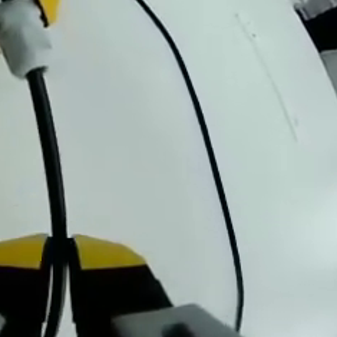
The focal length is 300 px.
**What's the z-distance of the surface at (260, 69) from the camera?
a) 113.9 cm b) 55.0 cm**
b

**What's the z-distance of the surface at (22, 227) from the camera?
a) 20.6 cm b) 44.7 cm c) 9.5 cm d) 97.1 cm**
a

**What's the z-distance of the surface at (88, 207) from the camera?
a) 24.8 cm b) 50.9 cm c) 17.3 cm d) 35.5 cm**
a

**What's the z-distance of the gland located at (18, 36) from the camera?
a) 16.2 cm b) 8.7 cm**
b

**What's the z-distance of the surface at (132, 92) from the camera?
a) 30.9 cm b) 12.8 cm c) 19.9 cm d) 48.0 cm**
a

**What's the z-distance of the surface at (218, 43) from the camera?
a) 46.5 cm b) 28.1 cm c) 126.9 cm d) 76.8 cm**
a

